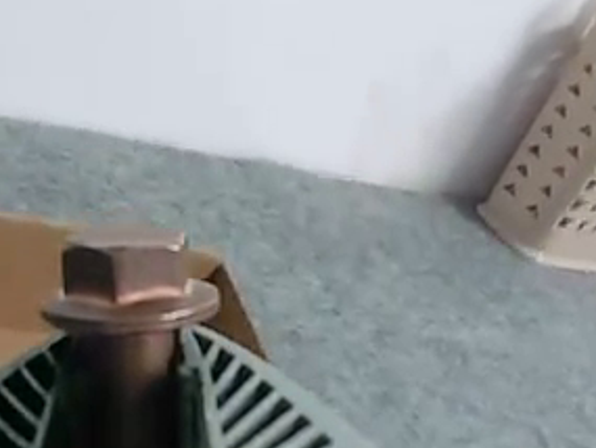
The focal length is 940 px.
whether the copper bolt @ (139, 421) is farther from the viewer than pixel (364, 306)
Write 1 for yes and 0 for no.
0

